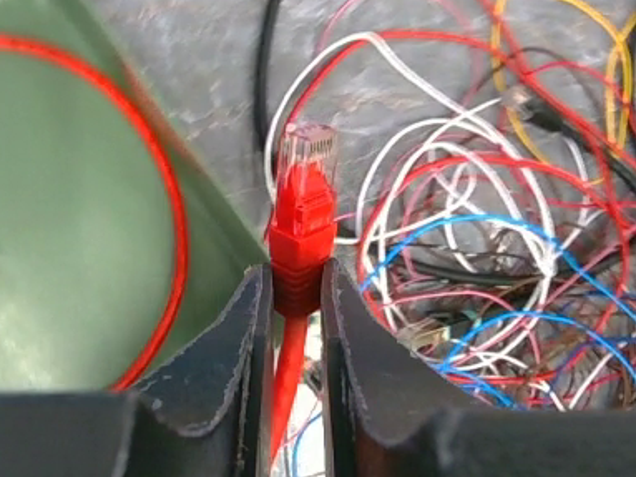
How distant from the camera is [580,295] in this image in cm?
35.7

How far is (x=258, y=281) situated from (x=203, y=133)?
0.643 ft

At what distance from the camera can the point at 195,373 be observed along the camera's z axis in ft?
0.28

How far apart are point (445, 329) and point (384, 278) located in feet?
0.13

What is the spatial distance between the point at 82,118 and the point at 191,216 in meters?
0.07

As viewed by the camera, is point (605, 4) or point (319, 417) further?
point (605, 4)

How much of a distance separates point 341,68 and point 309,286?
21.5 cm

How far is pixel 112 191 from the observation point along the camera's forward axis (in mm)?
299

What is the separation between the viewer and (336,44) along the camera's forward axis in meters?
0.33

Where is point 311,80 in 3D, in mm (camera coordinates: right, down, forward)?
(-4, -81, 330)

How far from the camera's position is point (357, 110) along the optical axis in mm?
338

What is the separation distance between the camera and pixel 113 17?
300mm

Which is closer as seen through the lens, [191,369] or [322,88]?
[191,369]

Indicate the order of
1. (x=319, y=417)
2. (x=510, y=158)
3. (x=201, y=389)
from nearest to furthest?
1. (x=201, y=389)
2. (x=319, y=417)
3. (x=510, y=158)

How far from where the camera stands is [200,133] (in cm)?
31.3

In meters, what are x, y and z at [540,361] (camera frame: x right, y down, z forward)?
(0.118, 0.065, 0.352)

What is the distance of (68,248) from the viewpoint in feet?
0.96

